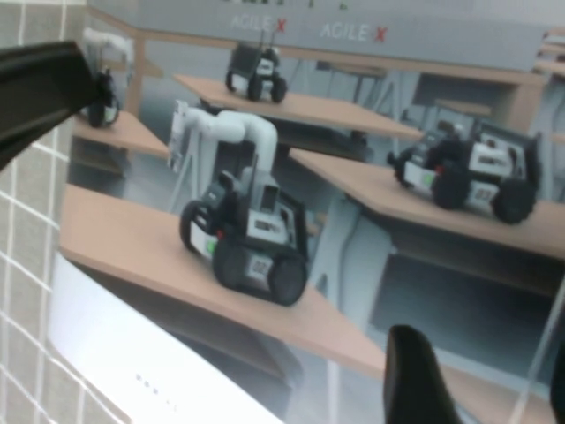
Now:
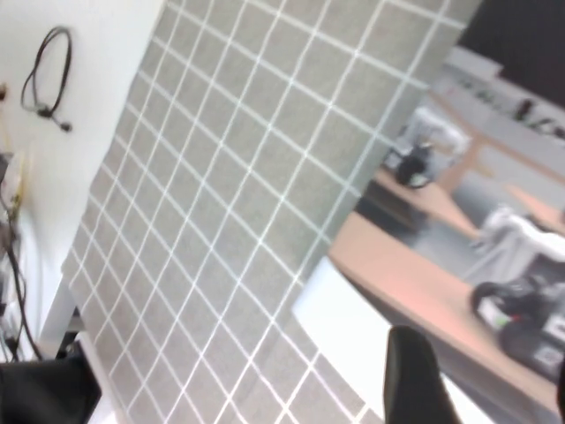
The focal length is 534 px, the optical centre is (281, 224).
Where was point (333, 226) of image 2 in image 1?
[56, 207]
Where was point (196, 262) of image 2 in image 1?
out of view
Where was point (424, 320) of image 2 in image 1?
[151, 279]
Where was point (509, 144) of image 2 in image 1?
[162, 26]
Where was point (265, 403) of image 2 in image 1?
out of view
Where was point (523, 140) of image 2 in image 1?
[171, 15]
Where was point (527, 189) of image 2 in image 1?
[191, 71]
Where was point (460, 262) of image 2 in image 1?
[163, 192]
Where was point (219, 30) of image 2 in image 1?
out of view
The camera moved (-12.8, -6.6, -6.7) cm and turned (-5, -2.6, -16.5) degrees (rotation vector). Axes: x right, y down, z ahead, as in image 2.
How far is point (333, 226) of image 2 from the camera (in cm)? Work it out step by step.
Match in image 1: (56, 207)
Lens distortion: small
Corrected for the turn = (56, 207) rotated by (5, 2.6, 16.5) degrees = (102, 102)
Parallax in x = 102 - 333 = -231 px
Pixels from centre = 102 - 281 = -179 px
Depth = (focal length * move right - pixels from centre * move ahead) / parallax = (534 * (-12.8) - (-179) * (-6.7)) / (-231) = (-6835.2 - 1199.3) / (-231) = -8034.5 / (-231) = 34.8 cm
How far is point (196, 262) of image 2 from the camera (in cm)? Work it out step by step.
Match in image 1: out of view, so can't triangulate
Estimated depth ≈ 45.1 cm
